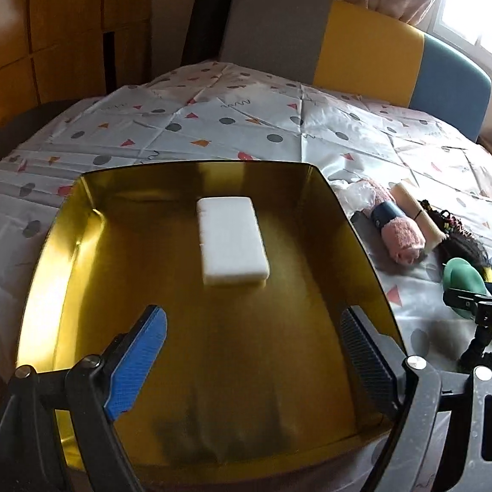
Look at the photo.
- To end up at the gold-lined box near (58, 236), should the white foam block near (232, 247) be nudged left or right?
A: left
B: right
- A: left
- Quick check: is the white foam block near (232, 247) more than 7 cm wide?
A: No
B: Yes
- A: No
